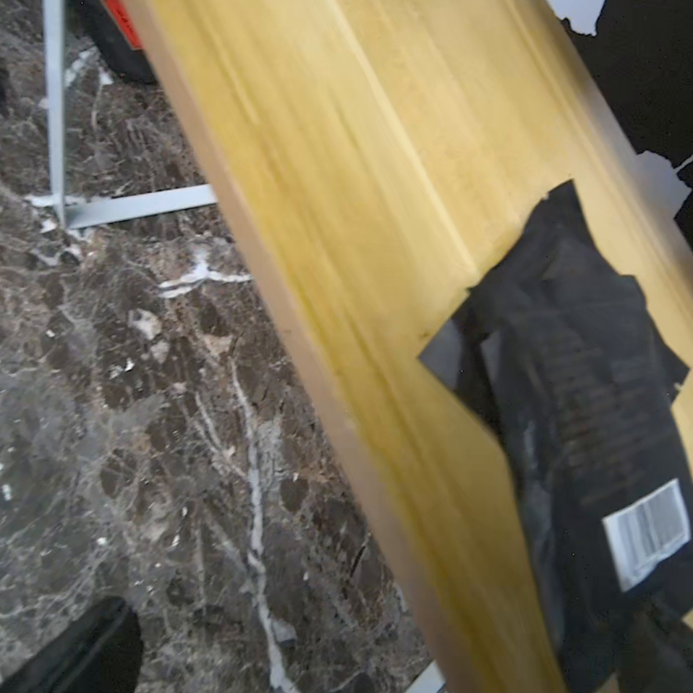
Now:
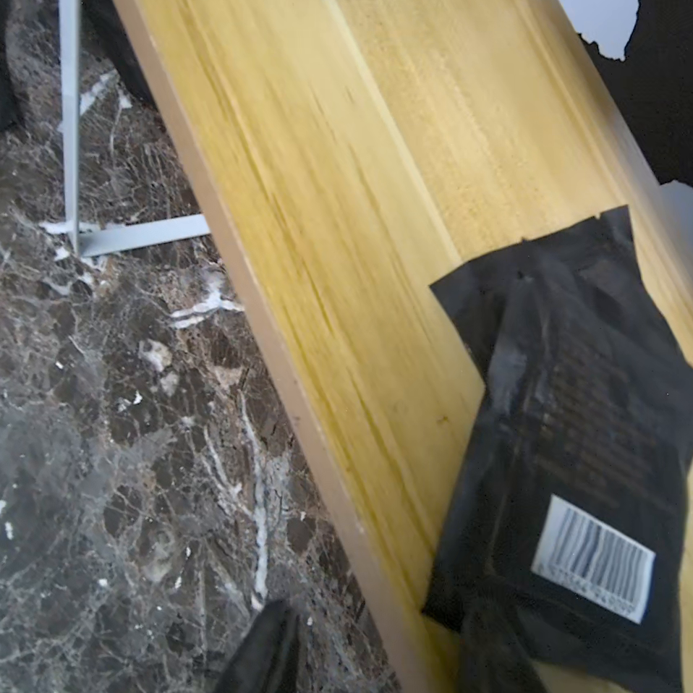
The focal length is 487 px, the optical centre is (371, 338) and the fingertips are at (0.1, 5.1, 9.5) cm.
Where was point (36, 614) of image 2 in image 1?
[37, 571]
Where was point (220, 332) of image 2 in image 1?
[209, 301]
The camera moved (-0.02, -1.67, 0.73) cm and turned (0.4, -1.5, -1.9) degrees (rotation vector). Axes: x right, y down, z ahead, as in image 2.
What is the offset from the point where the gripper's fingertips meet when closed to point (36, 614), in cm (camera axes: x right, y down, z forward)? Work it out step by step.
Match in image 1: (37, 571)
Lens distortion: small
With the camera's turn undone = (37, 571) rotated by (-0.4, 1.5, 1.9) degrees = (47, 560)
Disparity in y = 560 - 614 = -54 px
Pixels from centre = 560 - 338 = 222 px
Depth = (focal length * move down - pixels from centre * move ahead) / disparity = (487 * (-1.67) - 222 * 0.73) / (-54) = (-813.29 - 162.06) / (-54) = -975.35 / (-54) = 18.1 cm
Right of the camera: about -12.5 cm
Down from the camera: about 9.6 cm
Offset = (right, down, depth) - fingertips = (-12.5, 9.6, 18.1) - (0.1, 5.1, 9.5) = (-12.6, 4.5, 8.6) cm
Between the fingers? no
